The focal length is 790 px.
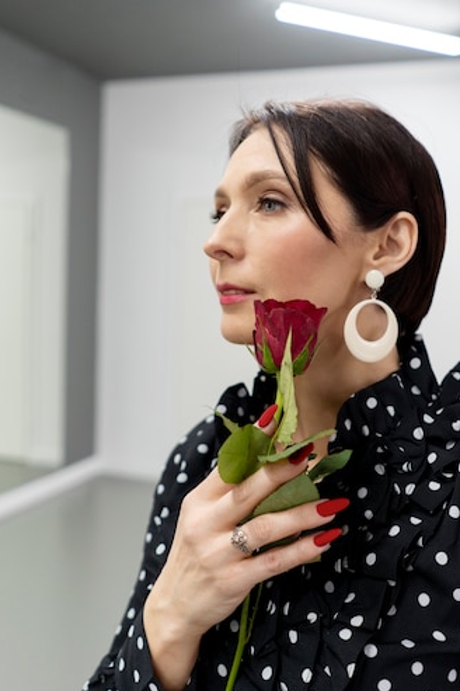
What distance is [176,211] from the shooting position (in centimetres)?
556

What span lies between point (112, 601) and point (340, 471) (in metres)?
3.01

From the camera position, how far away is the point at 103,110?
577 centimetres

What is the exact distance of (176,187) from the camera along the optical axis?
219 inches

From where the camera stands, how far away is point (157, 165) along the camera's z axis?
561 centimetres

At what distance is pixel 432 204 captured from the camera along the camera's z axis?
2.80 feet

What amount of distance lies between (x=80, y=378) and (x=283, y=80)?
2.50 m

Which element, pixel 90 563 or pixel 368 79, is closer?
pixel 90 563

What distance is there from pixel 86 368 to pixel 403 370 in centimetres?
508

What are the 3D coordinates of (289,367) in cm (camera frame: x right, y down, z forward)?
(4, 2, 57)

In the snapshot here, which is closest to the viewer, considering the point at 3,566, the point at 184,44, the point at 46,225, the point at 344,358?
the point at 344,358

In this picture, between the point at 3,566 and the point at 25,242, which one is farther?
the point at 25,242

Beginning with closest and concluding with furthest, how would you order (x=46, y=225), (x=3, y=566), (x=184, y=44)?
(x=3, y=566) → (x=184, y=44) → (x=46, y=225)

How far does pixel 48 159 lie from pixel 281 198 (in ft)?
16.4

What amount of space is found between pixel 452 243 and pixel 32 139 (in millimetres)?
2920

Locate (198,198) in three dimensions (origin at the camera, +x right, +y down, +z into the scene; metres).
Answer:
(-0.22, -1.01, 5.47)

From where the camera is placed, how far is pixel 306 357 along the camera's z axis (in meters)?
0.58

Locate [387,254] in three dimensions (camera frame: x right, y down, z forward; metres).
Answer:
(0.17, -0.10, 0.84)

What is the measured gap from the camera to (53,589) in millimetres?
3688

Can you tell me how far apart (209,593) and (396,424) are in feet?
0.87

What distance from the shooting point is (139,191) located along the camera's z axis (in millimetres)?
5695

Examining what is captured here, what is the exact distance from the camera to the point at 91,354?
585 cm

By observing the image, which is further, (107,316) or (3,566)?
(107,316)
